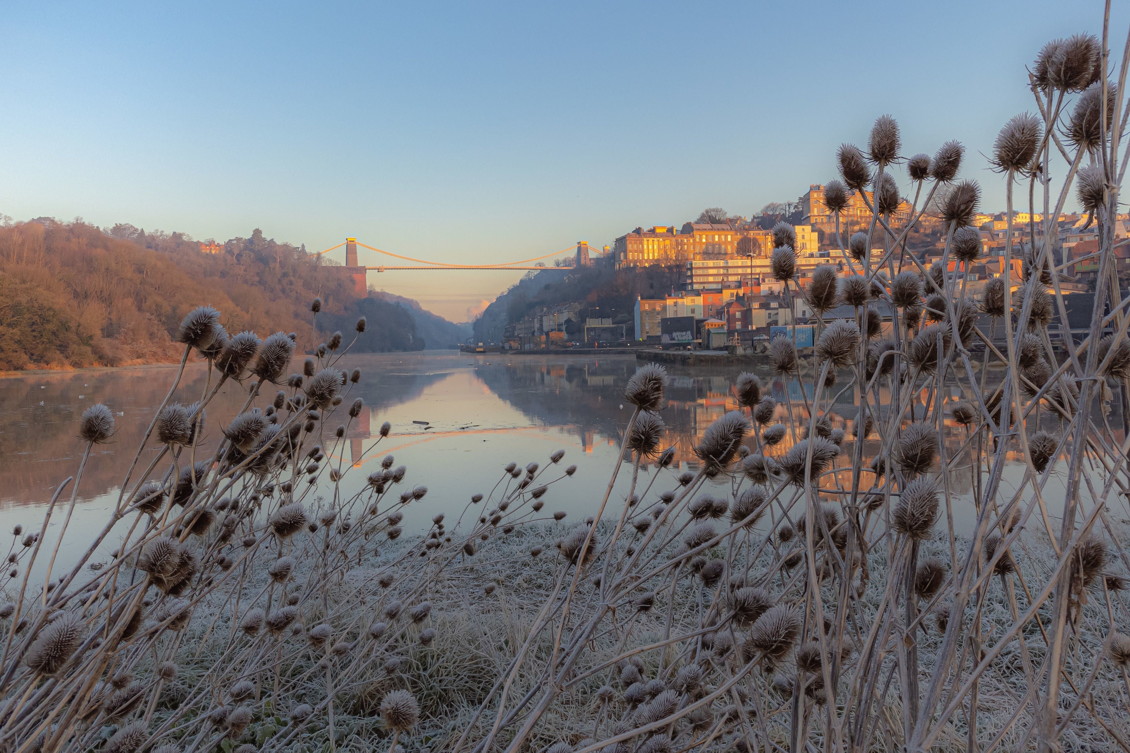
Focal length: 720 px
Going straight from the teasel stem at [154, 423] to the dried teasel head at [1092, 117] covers 100.6 cm.
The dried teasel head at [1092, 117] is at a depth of 73.3 cm.
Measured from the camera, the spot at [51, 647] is 70.7 cm away.
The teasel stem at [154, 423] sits 73.1 cm from the camera.
